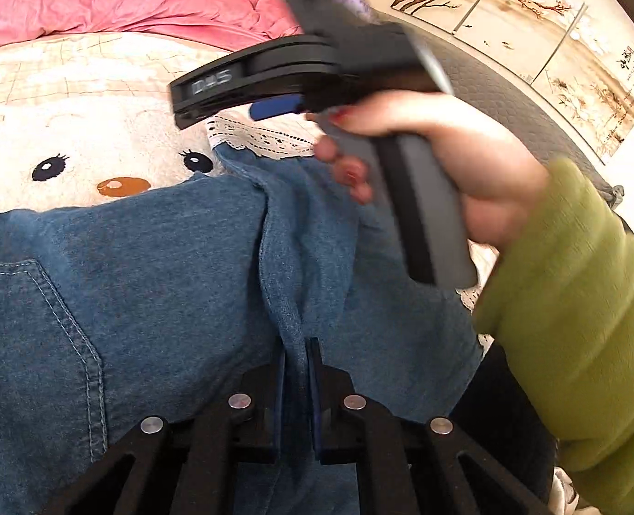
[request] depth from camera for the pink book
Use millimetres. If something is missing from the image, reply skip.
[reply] skip
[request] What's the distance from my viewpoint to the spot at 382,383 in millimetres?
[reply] 141 mm
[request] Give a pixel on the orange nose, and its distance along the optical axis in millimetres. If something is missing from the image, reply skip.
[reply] 123,186, 145 mm
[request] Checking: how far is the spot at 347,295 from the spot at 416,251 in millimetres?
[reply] 50 mm
